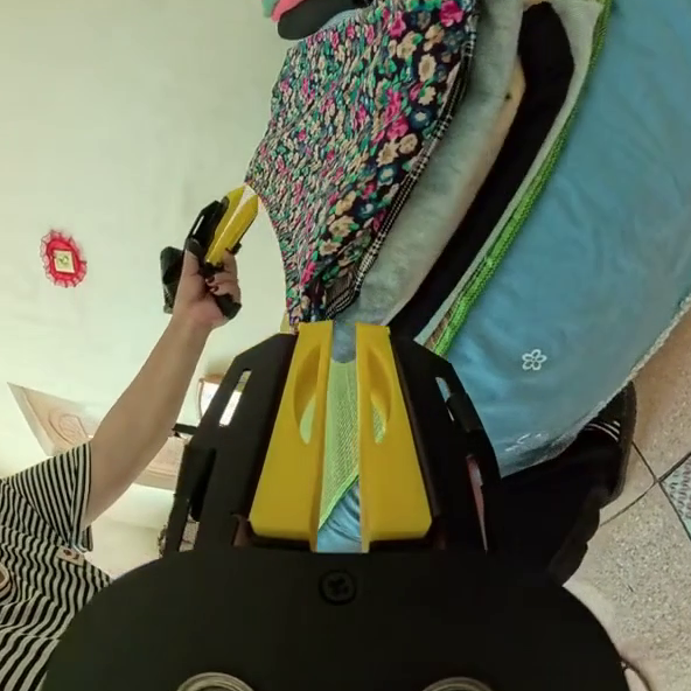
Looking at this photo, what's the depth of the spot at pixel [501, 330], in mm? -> 194
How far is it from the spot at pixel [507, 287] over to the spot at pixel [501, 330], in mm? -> 31
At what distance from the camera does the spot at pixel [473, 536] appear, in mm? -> 58
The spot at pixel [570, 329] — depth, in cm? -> 18.7
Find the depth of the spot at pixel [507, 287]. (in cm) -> 17.5
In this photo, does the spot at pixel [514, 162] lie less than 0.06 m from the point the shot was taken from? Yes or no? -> No
